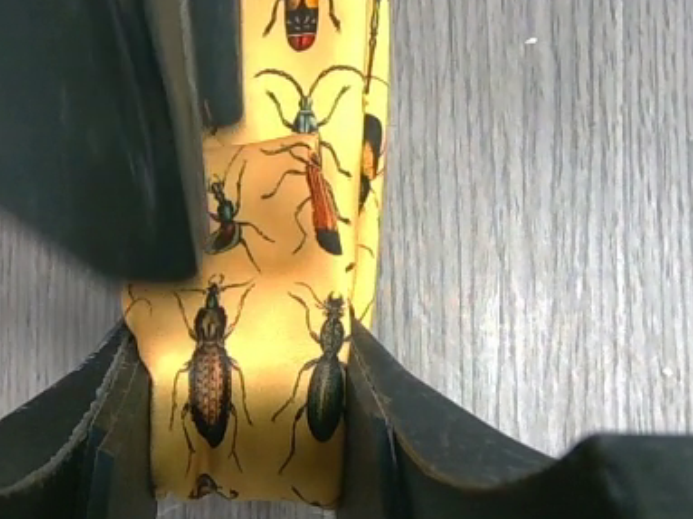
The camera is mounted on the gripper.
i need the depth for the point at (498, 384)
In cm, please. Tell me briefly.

Measured from the camera, the point at (498, 384) is 15.5 centimetres away.

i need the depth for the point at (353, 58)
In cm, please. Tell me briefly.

Measured from the camera, the point at (353, 58) is 11.9 centimetres away.

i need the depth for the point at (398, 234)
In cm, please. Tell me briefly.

Measured from the camera, the point at (398, 234) is 15.6 centimetres away.

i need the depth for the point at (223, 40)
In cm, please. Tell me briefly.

Measured from the camera, the point at (223, 40) is 11.0 centimetres away.

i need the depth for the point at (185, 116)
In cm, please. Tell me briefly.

Measured from the camera, the point at (185, 116) is 7.4 centimetres away.

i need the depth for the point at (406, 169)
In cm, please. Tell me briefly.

Measured from the camera, the point at (406, 169) is 15.7 centimetres away.

